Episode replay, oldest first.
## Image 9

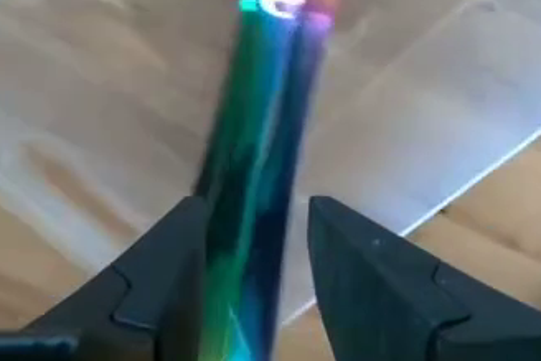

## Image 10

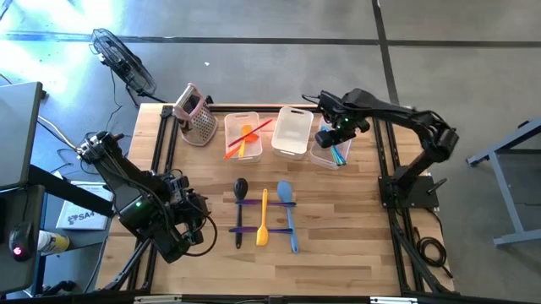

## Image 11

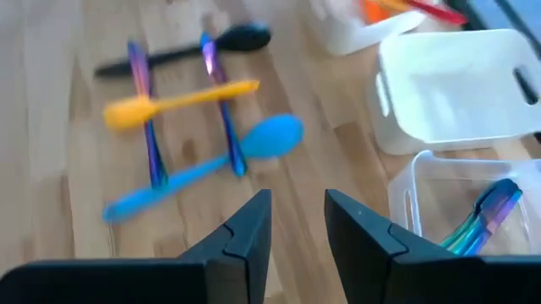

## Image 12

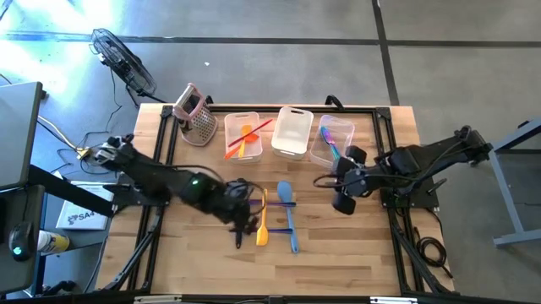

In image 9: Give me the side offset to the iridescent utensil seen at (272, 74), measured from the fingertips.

Right: 6 millimeters

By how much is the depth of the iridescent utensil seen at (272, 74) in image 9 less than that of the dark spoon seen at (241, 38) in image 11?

262 millimeters

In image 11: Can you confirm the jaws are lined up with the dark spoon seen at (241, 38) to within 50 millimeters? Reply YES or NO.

NO

